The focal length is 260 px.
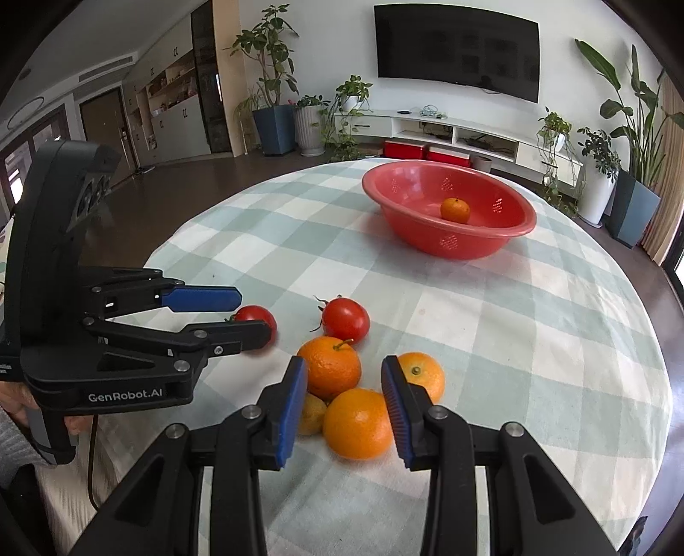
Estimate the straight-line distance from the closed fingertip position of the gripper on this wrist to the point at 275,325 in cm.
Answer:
7.7

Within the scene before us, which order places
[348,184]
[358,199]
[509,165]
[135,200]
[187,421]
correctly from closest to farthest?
[187,421]
[358,199]
[348,184]
[509,165]
[135,200]

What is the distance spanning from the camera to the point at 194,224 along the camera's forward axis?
0.334 m

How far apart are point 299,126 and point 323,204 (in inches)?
87.48

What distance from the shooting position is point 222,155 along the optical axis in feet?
8.861

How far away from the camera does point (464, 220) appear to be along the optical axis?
279 millimetres

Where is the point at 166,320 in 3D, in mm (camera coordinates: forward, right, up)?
(205, -165, -22)

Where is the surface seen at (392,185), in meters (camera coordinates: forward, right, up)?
(0.303, 0.062, 0.139)

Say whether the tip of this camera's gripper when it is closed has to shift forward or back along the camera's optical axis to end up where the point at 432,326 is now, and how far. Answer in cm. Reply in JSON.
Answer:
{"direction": "forward", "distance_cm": 6.1}

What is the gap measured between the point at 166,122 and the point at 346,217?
4.473 metres

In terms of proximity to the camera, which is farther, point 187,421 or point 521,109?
point 521,109

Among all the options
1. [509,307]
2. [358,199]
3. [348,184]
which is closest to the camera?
[509,307]

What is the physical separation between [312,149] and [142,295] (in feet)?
7.939

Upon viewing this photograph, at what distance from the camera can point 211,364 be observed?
0.173 m

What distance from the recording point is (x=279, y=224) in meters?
0.305

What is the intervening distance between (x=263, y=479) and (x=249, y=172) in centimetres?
245.1

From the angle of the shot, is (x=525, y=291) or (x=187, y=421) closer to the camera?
(x=187, y=421)

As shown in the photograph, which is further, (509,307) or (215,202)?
(215,202)

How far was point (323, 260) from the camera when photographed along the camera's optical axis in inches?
10.02

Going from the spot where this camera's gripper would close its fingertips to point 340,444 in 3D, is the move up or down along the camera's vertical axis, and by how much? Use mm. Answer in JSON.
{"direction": "down", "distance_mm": 34}

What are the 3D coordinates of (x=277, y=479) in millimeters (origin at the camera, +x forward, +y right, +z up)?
(117, -36, -101)

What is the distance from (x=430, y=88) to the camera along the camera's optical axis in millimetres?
1555

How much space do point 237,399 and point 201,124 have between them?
3.707 meters

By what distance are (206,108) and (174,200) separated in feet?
4.963

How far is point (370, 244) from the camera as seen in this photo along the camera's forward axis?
26.7 centimetres

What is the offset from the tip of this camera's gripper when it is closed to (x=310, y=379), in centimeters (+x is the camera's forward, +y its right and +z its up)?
(1.0, -1.9, -0.9)

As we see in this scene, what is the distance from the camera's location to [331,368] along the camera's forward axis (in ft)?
0.456
